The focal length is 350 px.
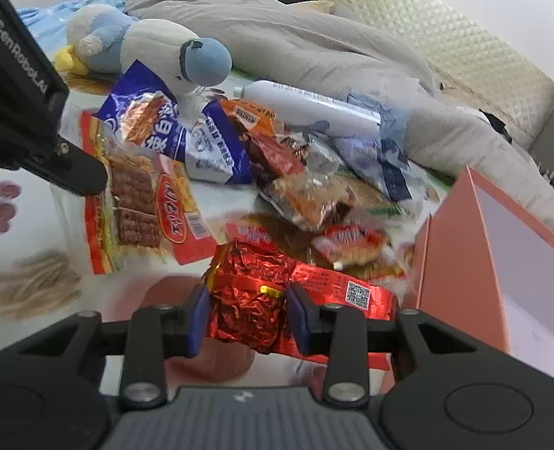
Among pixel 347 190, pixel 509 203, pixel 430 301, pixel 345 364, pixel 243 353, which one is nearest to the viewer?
pixel 345 364

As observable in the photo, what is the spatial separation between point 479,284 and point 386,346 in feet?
0.467

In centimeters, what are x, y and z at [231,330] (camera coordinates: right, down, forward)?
(-1.8, 4.4, 13.9)

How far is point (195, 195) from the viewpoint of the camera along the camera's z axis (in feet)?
1.084

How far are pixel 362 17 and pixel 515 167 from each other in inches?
54.72

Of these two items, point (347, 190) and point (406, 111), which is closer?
point (347, 190)

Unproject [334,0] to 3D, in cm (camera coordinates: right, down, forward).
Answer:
(34.7, -122.7, 162.3)

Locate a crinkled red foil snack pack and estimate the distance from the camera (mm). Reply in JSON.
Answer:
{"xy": [254, 301], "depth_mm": 140}

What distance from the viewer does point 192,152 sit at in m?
0.328

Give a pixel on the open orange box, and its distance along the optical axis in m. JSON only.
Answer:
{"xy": [489, 256], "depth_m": 0.203}

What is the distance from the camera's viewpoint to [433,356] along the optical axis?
6.8 cm

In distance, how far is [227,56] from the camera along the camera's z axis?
16.01 inches

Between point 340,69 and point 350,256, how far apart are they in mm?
499

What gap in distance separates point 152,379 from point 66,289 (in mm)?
172

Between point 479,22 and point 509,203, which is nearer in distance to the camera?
point 509,203

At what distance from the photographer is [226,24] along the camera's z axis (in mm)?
646

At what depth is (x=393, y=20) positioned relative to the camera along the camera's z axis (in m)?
1.589

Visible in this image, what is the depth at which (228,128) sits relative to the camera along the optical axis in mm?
366

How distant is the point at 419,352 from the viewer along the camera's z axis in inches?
2.78
